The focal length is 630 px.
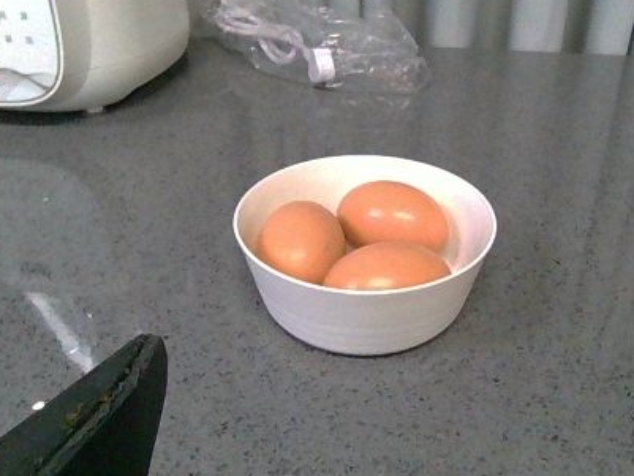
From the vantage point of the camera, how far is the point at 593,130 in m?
0.482

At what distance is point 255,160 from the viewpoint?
0.443m

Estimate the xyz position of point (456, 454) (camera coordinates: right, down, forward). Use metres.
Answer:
(0.051, 0.080, 0.231)

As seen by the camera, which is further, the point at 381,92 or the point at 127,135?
the point at 381,92

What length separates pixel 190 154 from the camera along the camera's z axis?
0.453m

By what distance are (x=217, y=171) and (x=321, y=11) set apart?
0.210 m

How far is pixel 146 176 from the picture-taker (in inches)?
16.75

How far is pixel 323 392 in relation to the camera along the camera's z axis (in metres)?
0.259

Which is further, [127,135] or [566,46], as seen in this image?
[566,46]

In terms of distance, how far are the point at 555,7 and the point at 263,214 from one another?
497 millimetres

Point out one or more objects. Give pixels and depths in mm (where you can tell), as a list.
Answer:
- white bowl [367,304]: 241 mm
- crinkled clear bag [320,41]

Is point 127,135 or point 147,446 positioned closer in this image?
point 147,446

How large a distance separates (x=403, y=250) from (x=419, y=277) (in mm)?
16

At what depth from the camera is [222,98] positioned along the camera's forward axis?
21.45 inches

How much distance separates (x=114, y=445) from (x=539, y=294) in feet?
0.857

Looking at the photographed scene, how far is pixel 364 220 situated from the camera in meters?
0.307

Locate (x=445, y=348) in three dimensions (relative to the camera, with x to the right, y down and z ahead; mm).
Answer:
(57, 49, 277)

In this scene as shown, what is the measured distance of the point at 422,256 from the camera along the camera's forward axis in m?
0.264
